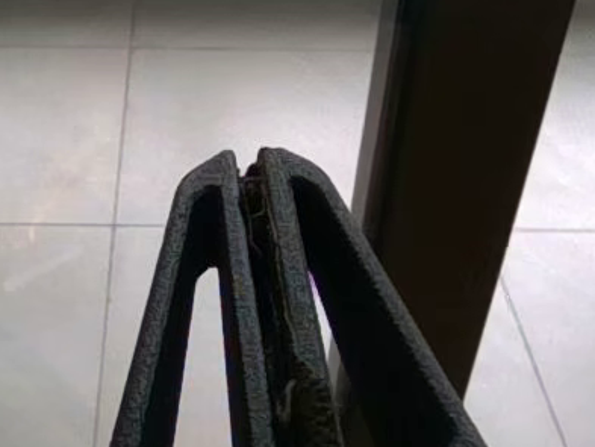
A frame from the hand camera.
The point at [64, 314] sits 4.7 feet from the camera.
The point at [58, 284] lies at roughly 4.9 feet from the camera.
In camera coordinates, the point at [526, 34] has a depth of 1.8 feet.
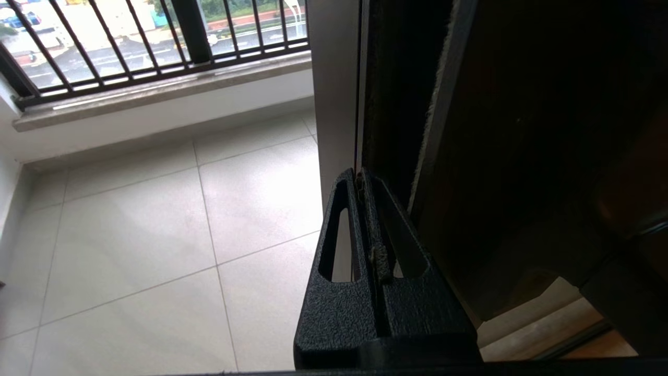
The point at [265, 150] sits 5.9 feet from the camera.
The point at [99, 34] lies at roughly 4.8 feet from the camera.
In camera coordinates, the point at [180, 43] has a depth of 5.3 feet.
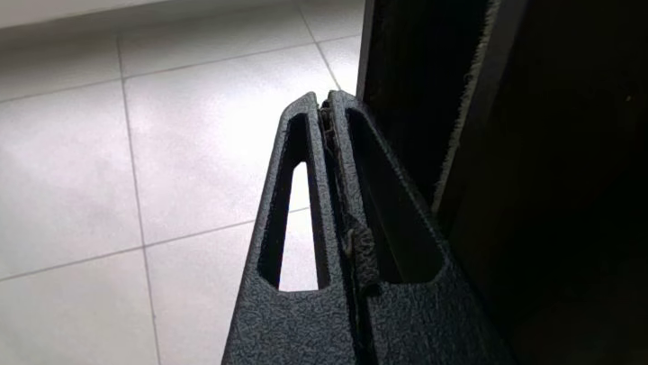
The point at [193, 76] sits 5.6 feet from the camera.
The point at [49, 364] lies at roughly 3.8 feet from the camera.
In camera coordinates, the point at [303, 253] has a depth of 4.3 feet.
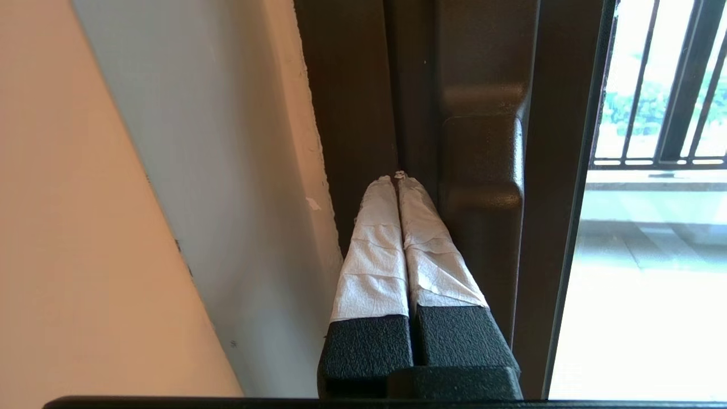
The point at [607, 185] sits 5.9 feet from the camera.
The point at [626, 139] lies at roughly 6.0 feet from the camera.
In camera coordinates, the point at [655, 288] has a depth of 4.8 feet.
